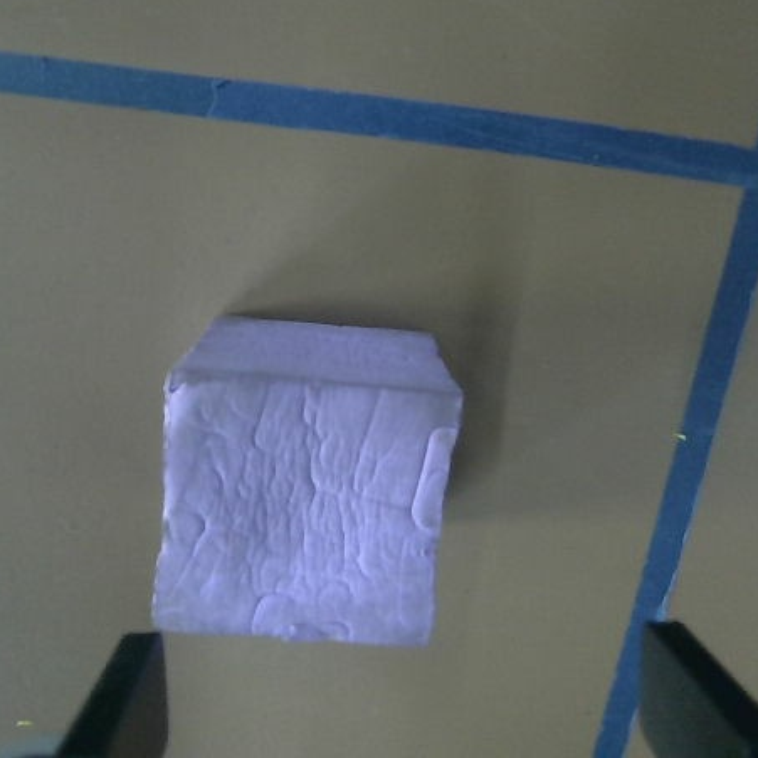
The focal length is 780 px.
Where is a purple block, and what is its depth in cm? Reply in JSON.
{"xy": [311, 505], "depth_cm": 15.7}
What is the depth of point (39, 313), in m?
0.209
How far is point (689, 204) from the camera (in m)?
0.197
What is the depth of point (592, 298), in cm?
20.4
